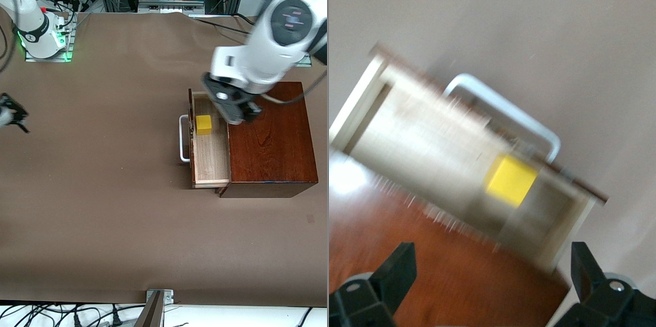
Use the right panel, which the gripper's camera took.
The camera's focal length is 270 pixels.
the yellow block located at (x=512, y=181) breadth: 2.3 inches
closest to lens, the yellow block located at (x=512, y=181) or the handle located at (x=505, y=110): the yellow block
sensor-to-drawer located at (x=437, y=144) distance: 14.3 inches
